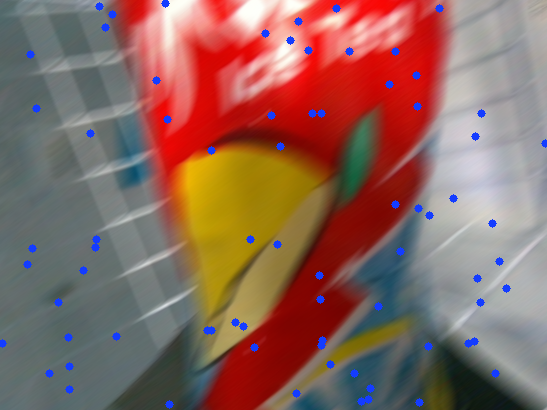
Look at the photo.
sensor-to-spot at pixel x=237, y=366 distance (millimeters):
60
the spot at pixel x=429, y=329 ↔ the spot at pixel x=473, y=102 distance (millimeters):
334
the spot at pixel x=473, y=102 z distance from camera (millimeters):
334
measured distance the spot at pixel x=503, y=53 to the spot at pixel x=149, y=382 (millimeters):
377
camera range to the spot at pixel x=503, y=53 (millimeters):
305
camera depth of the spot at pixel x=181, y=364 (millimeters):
67
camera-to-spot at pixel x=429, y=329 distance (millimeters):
76
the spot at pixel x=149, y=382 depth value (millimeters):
63
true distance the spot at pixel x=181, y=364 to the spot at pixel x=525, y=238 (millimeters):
352
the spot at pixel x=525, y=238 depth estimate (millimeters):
313
